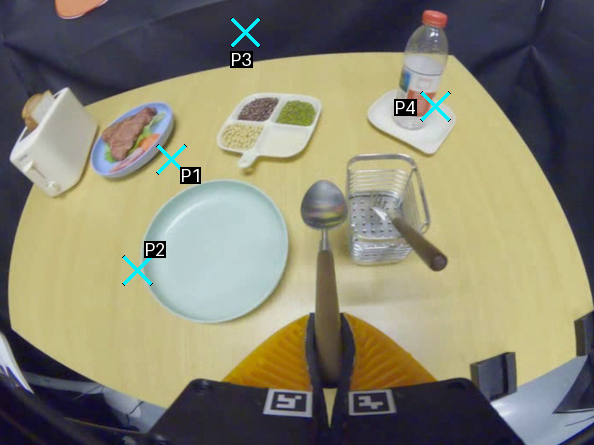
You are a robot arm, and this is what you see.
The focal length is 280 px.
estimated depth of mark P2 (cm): 35.1
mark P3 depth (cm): 55.0
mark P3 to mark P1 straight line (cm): 44.9
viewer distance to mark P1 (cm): 45.2
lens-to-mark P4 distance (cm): 40.2
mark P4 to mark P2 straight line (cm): 56.8
